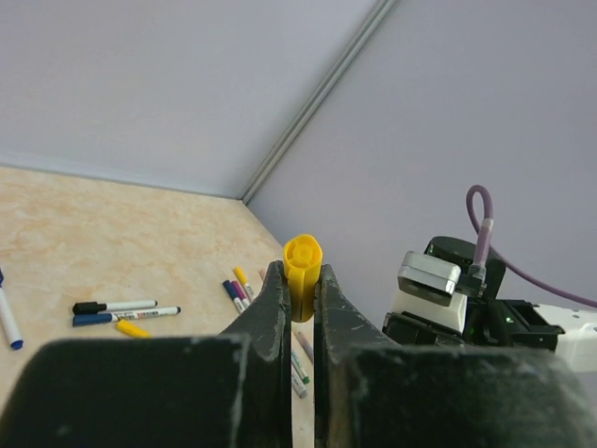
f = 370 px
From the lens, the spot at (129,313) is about 0.449 metres away.
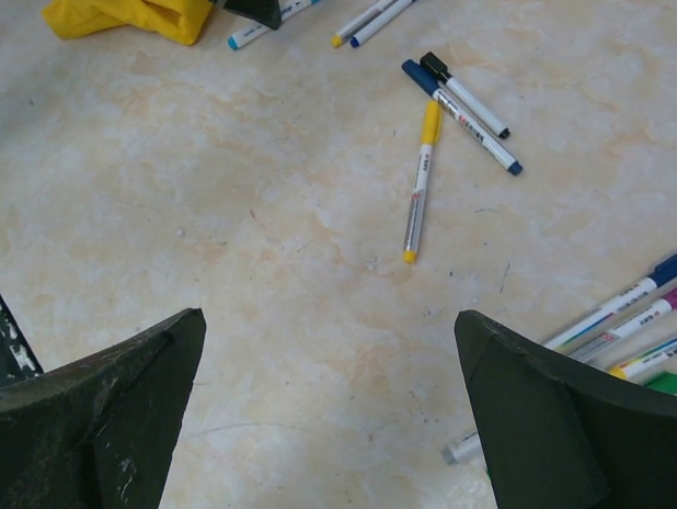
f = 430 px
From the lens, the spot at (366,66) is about 0.398 metres away.
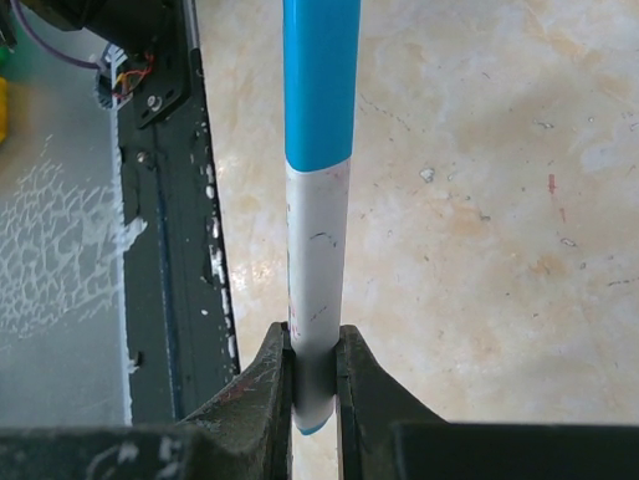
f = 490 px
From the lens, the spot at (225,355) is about 0.341 metres away.
